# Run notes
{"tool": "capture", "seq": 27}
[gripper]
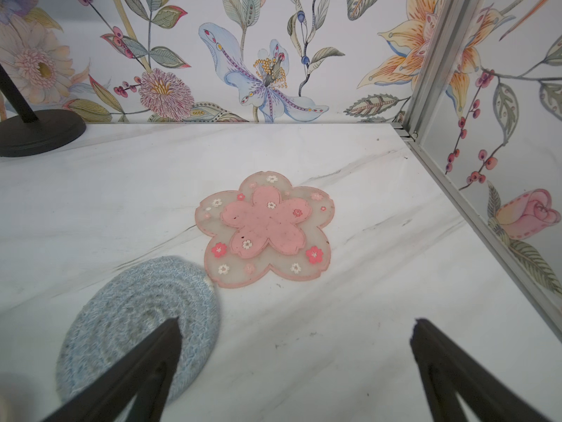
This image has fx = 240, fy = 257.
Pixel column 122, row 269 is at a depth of twenty-two centimetres.
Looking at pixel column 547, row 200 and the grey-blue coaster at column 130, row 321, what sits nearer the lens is the grey-blue coaster at column 130, row 321.
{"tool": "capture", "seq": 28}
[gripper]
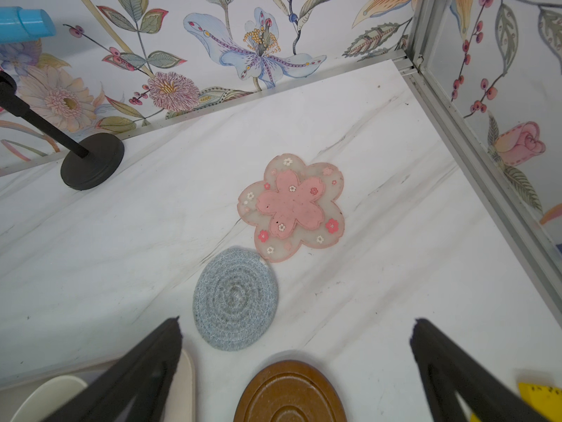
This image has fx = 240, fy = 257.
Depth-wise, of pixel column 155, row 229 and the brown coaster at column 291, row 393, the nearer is the brown coaster at column 291, row 393.
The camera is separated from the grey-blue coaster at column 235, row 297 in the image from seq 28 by twenty-nine centimetres.
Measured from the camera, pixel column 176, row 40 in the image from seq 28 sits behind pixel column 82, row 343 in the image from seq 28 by six centimetres.
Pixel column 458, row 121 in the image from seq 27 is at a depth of thirty-six centimetres.
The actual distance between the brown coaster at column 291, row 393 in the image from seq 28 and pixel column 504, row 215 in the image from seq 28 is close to thirty-one centimetres.
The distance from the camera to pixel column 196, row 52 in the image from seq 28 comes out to forty centimetres.
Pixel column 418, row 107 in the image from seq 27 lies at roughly forty-two centimetres from the camera.
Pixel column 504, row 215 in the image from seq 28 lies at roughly twenty-eight centimetres from the camera.
